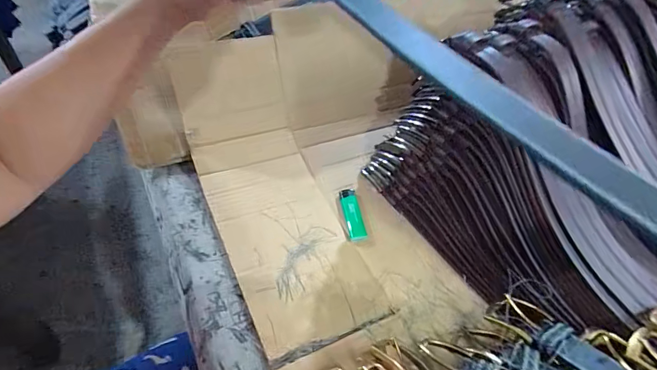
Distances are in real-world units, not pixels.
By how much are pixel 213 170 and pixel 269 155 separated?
0.274 feet

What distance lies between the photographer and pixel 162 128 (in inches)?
20.19

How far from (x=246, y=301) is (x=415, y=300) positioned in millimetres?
192

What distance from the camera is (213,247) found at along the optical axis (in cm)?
43.6

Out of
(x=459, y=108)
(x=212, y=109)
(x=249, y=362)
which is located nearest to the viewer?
(x=249, y=362)

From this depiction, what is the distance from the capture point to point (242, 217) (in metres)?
0.468

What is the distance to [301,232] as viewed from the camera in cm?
46.7

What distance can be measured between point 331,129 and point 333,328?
31.9 cm

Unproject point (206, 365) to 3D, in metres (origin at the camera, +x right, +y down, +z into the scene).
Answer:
(-0.120, 0.177, 0.361)

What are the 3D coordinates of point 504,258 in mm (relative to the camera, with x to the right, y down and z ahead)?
(213, 89, 445)

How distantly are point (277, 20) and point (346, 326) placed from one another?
16.18 inches

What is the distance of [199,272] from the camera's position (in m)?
0.412

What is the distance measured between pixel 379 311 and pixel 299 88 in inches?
13.98

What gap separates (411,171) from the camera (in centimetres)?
47.6

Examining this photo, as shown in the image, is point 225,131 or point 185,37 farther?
point 225,131

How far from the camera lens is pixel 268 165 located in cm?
53.7

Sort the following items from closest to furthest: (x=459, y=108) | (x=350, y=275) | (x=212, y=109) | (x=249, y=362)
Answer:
(x=249, y=362) < (x=459, y=108) < (x=350, y=275) < (x=212, y=109)

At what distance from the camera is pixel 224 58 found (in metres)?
0.512

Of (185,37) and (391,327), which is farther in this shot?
(185,37)

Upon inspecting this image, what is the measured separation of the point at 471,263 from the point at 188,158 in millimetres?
406

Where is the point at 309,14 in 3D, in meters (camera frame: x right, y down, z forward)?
(-0.028, -0.241, 0.521)

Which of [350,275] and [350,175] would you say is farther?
[350,175]

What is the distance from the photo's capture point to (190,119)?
515 mm
